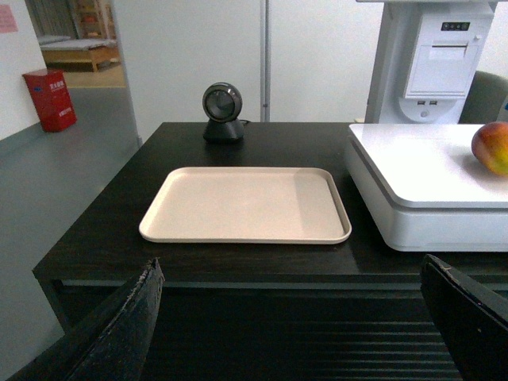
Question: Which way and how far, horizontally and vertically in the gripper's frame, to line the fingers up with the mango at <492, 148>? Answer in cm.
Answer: To line the gripper up with the mango at <492, 148> in its own frame, it should move 29.0 cm to the right and 8.2 cm down.

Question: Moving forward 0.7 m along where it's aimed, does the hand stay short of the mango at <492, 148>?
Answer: No.

